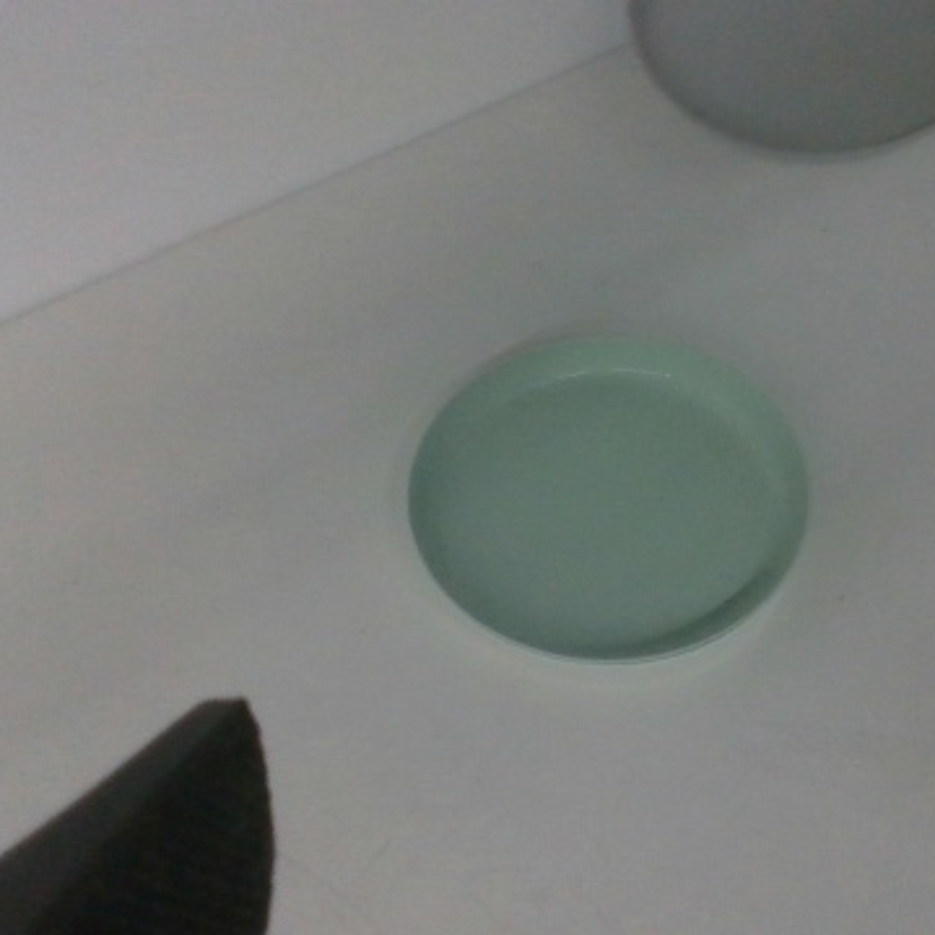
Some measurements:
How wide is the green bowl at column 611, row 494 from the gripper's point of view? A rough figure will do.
Roughly 19 centimeters.

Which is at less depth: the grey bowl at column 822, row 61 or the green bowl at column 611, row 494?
The green bowl is the nearer one.

